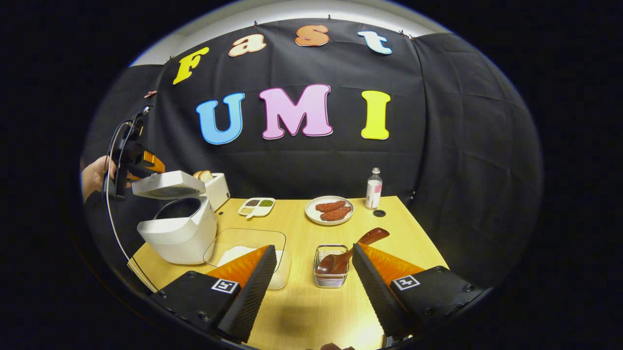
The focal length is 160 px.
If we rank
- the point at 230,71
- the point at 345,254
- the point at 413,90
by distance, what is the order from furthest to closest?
the point at 413,90, the point at 230,71, the point at 345,254

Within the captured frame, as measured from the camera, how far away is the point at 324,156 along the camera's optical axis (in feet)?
2.709

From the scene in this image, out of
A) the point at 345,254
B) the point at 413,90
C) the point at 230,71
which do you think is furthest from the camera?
the point at 413,90

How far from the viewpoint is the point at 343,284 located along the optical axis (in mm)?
305

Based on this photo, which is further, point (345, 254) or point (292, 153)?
point (292, 153)

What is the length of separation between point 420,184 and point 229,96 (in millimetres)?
1303

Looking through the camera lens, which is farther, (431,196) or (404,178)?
(404,178)

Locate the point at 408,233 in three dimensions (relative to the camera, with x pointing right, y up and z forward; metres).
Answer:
(0.341, -0.221, 0.458)

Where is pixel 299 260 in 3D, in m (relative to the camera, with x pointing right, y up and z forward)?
(-0.041, -0.271, 0.400)

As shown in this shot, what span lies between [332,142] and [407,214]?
1.792 feet

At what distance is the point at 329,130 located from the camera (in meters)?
0.775

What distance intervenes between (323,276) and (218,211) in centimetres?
64.1

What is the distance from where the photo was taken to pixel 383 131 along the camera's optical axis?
783mm

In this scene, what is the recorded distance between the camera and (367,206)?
2.151 feet

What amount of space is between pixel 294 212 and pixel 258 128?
1.694 ft

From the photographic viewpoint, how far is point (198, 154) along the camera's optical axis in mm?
758

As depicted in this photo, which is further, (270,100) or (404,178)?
(404,178)

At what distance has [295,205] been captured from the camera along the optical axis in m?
0.725

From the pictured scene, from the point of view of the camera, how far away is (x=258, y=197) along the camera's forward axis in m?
0.895

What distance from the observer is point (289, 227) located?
564 millimetres

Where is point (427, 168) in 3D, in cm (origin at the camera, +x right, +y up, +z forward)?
(71.7, 7.6, 79.7)

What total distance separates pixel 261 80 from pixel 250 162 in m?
0.525

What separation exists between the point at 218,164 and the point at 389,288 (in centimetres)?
96.8
